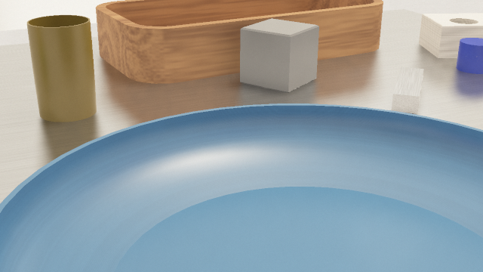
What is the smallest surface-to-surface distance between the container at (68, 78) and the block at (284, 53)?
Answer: approx. 0.111 m
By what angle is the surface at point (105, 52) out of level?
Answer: approx. 90 deg
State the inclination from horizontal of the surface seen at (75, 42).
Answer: approx. 90 deg
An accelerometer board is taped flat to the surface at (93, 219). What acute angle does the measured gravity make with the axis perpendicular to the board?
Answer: approx. 24 deg
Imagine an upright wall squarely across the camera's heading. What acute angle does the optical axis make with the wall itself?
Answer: approx. 68 deg
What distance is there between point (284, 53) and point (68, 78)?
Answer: approx. 0.150 m
